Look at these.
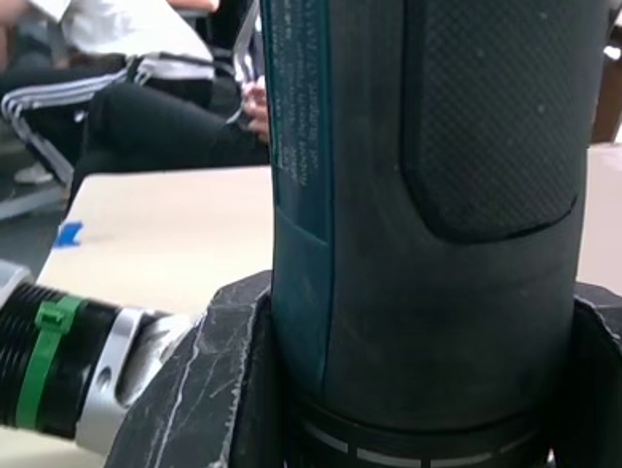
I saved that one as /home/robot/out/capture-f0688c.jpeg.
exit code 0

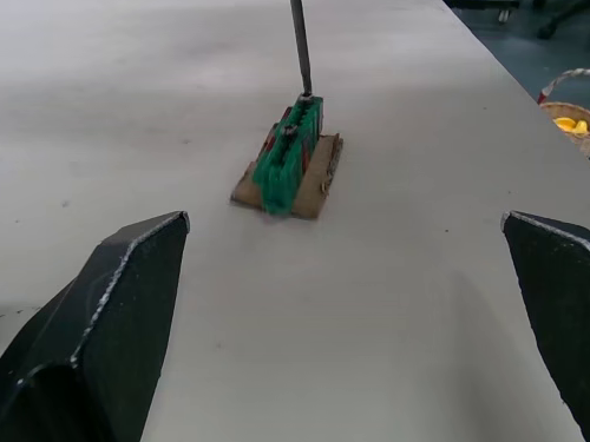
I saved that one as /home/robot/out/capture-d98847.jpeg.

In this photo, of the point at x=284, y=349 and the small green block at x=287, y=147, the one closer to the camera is the point at x=284, y=349.
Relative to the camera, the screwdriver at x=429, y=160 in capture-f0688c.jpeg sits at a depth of 5.8 centimeters.
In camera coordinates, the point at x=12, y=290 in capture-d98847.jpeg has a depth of 12.2 centimeters.
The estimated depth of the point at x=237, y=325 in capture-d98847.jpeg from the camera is 11.3 centimeters.
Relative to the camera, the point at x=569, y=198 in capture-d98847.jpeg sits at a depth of 13.9 centimeters.
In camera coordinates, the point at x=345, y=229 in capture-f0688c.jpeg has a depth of 6.3 centimeters.
